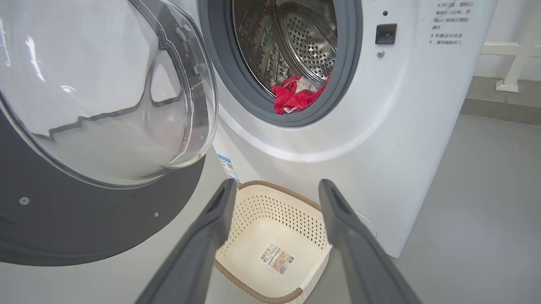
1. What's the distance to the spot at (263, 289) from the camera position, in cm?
47.6 cm
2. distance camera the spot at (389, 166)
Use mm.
316 mm
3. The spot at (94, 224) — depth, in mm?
239 mm
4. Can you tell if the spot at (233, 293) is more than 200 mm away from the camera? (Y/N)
Y
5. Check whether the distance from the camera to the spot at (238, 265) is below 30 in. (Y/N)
Y
